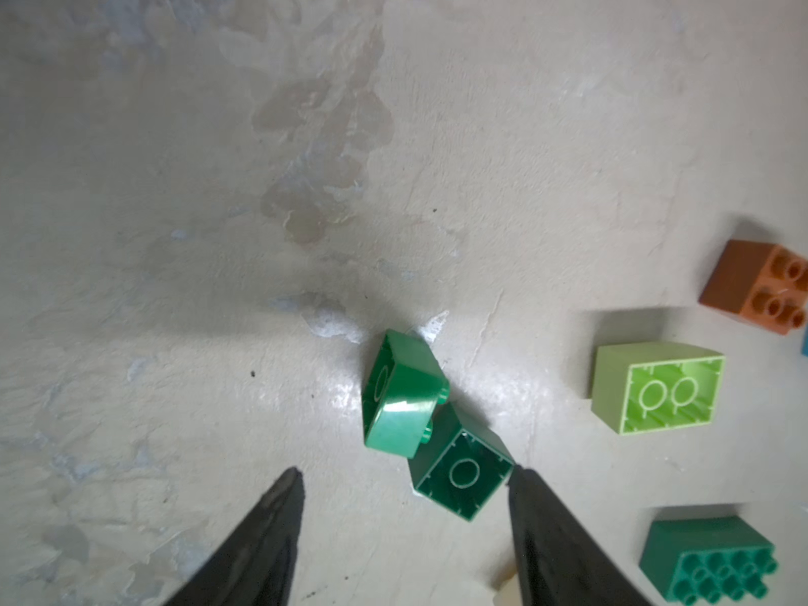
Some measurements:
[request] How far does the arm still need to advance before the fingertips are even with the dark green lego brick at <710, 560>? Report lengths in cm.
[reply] 3.9
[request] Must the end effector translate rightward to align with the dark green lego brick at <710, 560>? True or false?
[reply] True.
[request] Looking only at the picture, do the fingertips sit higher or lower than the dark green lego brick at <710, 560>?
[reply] Higher.
